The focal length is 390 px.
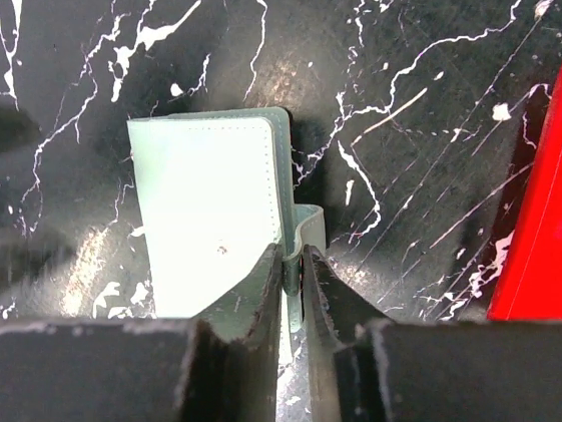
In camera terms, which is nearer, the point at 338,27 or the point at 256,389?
the point at 256,389

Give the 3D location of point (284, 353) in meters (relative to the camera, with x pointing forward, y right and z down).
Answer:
(0.168, 0.001, 0.060)

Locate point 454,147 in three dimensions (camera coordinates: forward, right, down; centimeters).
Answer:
(14.8, 6.7, -2.4)

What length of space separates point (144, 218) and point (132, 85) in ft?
0.208

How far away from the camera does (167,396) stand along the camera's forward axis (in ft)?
0.111

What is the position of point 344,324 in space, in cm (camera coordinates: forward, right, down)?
(7.6, 1.2, 2.2)

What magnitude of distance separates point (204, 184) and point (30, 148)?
0.127 m

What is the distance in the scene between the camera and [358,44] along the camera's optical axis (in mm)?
150

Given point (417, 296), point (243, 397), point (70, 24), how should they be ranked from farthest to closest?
point (70, 24)
point (417, 296)
point (243, 397)

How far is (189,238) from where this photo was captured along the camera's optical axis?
0.167 metres

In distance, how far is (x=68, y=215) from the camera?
0.220 metres

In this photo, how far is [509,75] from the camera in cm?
13.6

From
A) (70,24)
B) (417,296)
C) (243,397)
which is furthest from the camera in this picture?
(70,24)

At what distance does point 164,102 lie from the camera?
183mm

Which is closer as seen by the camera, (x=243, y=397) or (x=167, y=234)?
(x=243, y=397)

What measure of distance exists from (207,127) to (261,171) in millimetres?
26

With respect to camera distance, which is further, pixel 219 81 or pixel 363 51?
pixel 219 81

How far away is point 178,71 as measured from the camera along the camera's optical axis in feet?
0.581

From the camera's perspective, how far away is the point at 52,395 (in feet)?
0.104

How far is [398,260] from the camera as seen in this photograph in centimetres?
16.6

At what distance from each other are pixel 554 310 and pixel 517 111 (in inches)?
2.78

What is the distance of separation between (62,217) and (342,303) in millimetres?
189

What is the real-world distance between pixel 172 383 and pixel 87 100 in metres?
0.196
